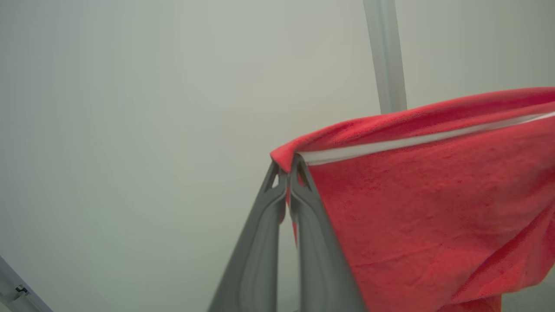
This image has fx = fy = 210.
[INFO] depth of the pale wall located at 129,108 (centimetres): 43.3
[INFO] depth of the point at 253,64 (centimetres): 44.4
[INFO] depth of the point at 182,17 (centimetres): 39.3
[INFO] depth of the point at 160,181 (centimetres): 48.7
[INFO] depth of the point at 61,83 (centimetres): 39.4
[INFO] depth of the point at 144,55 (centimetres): 40.5
